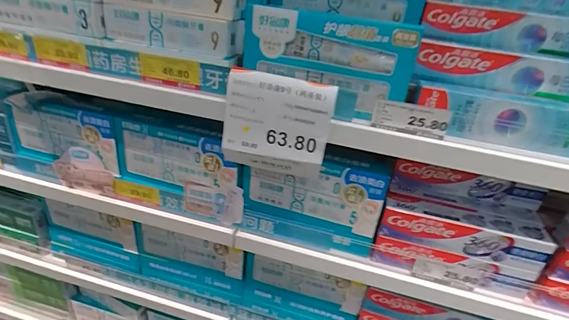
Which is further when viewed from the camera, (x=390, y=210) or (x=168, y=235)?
(x=168, y=235)

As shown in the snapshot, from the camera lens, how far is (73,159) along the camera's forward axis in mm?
600

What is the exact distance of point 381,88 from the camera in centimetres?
42.5

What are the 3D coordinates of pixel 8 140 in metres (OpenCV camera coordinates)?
(-0.522, -0.037, 0.638)

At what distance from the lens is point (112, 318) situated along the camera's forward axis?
0.81 m

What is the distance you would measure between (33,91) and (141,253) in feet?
1.16

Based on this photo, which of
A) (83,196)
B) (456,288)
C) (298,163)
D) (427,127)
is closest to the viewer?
(427,127)

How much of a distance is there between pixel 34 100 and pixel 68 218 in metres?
0.27

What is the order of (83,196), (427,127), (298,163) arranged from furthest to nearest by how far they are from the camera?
(83,196)
(298,163)
(427,127)

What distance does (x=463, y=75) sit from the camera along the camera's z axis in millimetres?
445

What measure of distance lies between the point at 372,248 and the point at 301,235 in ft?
0.37

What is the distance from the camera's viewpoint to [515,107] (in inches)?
15.79

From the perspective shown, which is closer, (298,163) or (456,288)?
(298,163)

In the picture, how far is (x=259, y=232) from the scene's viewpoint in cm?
56.3

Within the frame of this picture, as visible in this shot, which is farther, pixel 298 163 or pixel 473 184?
pixel 473 184

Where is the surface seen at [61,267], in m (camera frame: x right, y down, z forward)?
(-0.495, 0.239, 0.747)

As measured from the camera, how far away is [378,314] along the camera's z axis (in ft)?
1.93

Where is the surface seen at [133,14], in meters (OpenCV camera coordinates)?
(-0.218, -0.210, 0.487)

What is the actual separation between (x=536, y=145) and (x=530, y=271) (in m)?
0.19

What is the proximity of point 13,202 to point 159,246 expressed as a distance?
1.202ft

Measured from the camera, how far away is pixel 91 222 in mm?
683

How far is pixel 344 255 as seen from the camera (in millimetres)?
541

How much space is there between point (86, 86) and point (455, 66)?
531 millimetres
